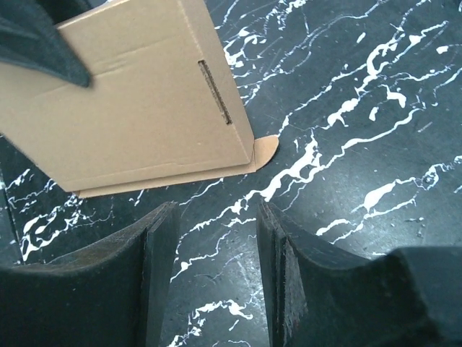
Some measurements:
Horizontal alignment with the box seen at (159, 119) requires moving which way, left or right? Left
Tell me the along-axis distance from the gripper's tips to the box. [millimeters] Around 80 mm
